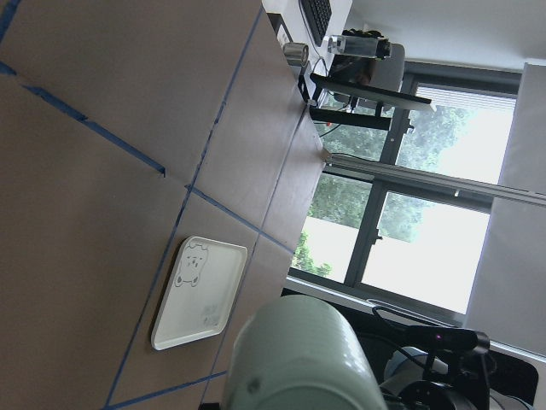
camera distance pixel (98,276) minus pixel (8,325) (cm)	11
deeper object, pixel (108,166) vs pixel (209,152)	pixel (209,152)
measured distance pixel (108,166) to pixel (98,276) (cm)	16
distance from pixel (202,69) to pixel (24,85) (cm)	32
